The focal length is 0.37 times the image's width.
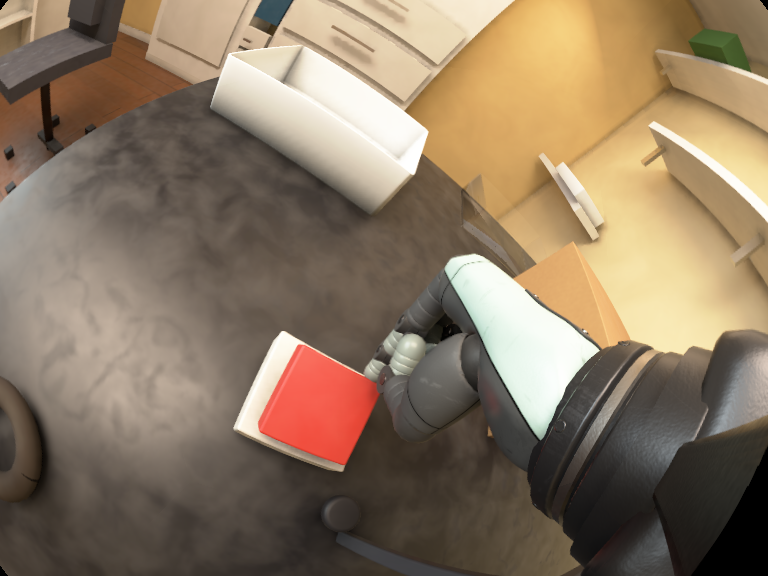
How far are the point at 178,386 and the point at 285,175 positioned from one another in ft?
0.89

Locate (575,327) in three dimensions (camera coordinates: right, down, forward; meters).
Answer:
(0.060, 0.012, 0.075)

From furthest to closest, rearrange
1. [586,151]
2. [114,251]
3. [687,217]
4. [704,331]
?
[586,151] > [687,217] > [704,331] > [114,251]

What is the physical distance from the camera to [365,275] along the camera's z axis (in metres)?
0.33

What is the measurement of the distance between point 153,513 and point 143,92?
2.10m

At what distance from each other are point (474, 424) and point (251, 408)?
0.27 meters

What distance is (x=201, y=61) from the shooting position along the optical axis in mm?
1166

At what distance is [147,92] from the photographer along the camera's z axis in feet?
3.38

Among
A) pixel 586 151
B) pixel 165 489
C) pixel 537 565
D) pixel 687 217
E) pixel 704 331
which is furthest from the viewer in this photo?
pixel 586 151

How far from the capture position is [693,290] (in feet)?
1.83

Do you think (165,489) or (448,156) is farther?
(448,156)

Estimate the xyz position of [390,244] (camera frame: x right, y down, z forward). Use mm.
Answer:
(9, -59, 386)

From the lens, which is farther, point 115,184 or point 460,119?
point 460,119

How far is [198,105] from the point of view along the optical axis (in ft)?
0.94

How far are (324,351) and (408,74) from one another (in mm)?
1445

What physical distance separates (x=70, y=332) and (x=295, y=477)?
20.9 cm

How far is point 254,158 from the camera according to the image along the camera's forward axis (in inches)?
12.16

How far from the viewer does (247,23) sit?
0.99 meters

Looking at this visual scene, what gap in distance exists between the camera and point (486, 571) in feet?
0.69

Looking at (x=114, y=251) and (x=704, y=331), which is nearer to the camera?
(x=114, y=251)

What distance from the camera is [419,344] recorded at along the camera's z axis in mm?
148

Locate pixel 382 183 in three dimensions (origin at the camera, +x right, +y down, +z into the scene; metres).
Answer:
(-0.002, -0.133, 0.346)

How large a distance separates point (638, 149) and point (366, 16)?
1.59 m
